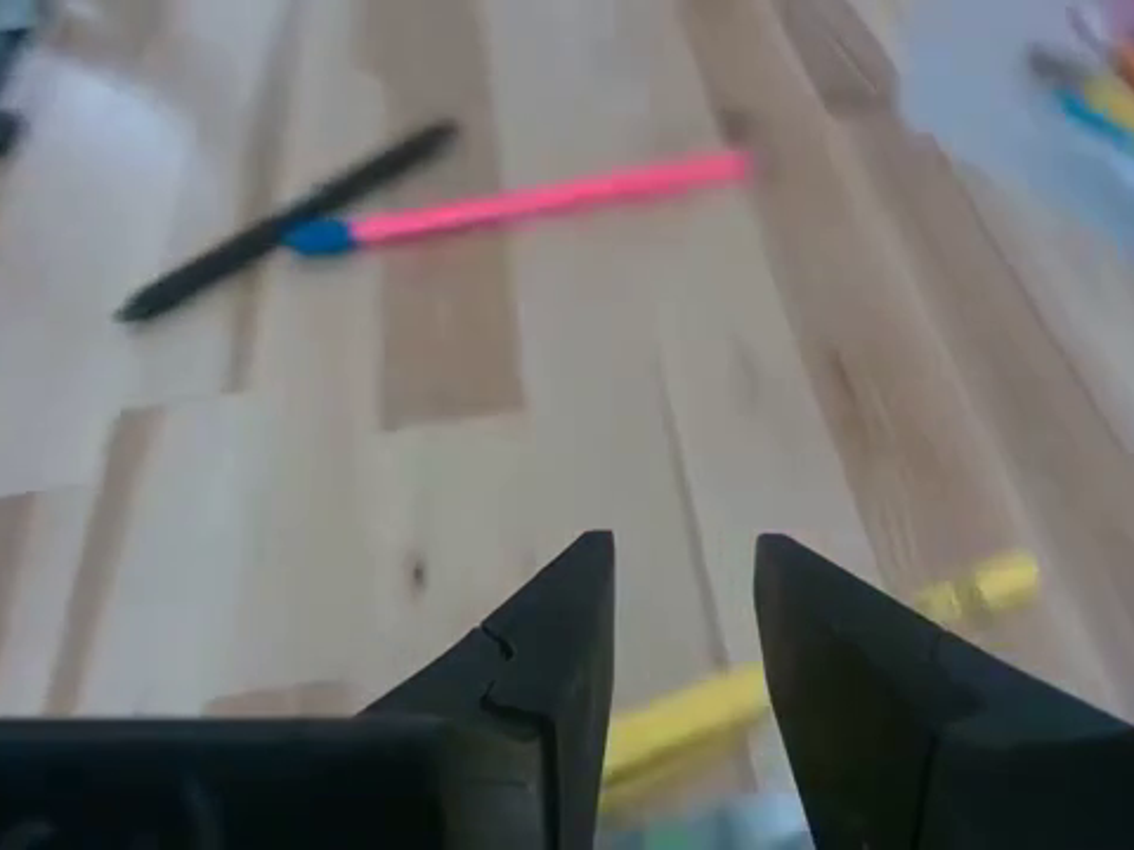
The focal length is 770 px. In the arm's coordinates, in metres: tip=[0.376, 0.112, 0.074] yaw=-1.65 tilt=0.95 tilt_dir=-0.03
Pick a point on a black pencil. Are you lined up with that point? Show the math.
Black pencil: pixel (178, 284)
Spot straight below the gripper: (683, 708)
Error right in the image ≈ -0.172 m
Error up in the image ≈ 0.148 m
Image right, in the arm's axes = (cos(yaw), sin(yaw)) = (cos(-1.65), sin(-1.65)) = (-0.079, -0.997)
Image up, in the arm's axes = (-sin(yaw), cos(yaw)) = (0.997, -0.079)
Move = error right * image right + error up * image up = -0.172 * (-0.079, -0.997) + 0.148 * (0.997, -0.079) = (0.161, 0.160) m
Goal = tip + move = (0.376, 0.112) + (0.161, 0.160) = (0.537, 0.272) m
Distance to move = sqrt(0.161^2 + 0.160^2) = 0.227 m
Lined up (within 0.02 m)? 0.227 >= 0.02, so no
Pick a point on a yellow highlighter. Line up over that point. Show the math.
Yellow highlighter: pixel (1113, 95)
Spot straight below the gripper: (683, 708)
Error right in the image ≈ 0.163 m
Error up in the image ≈ 0.206 m
Image right, in the arm's axes = (cos(yaw), sin(yaw)) = (cos(-1.65), sin(-1.65)) = (-0.079, -0.997)
Image up, in the arm's axes = (-sin(yaw), cos(yaw)) = (0.997, -0.079)
Move = error right * image right + error up * image up = 0.163 * (-0.079, -0.997) + 0.206 * (0.997, -0.079) = (0.193, -0.179) m
Goal = tip + move = (0.376, 0.112) + (0.193, -0.179) = (0.569, -0.067) m
Distance to move = sqrt(0.193^2 + (-0.179)^2) = 0.263 m
Already lined up (within 0.02 m)? 0.263 >= 0.02, so no
